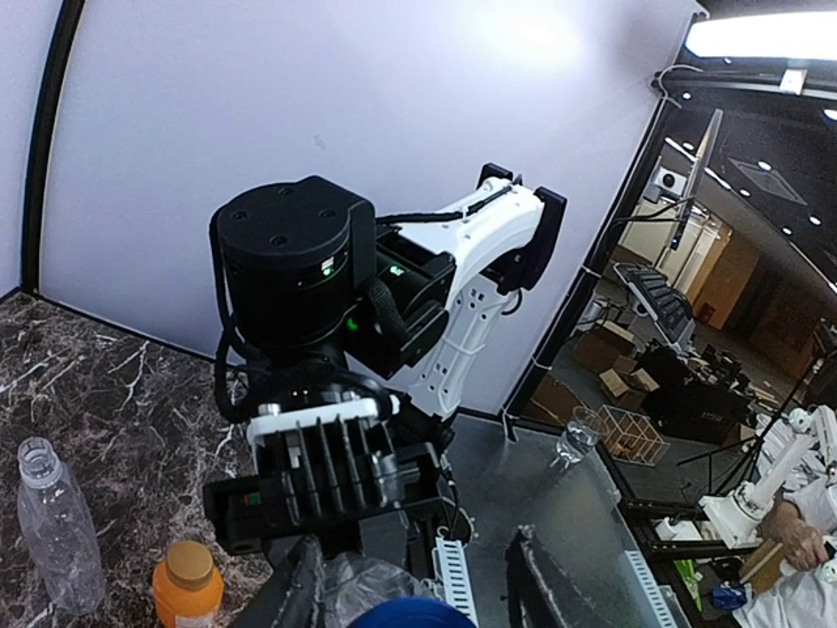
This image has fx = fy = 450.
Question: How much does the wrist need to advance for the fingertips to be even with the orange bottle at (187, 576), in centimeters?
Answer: 11.0 cm along the approach axis.

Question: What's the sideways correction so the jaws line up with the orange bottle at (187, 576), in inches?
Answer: For the orange bottle at (187, 576): 6.8 in left.

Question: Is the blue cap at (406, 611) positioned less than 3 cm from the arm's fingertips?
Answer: yes

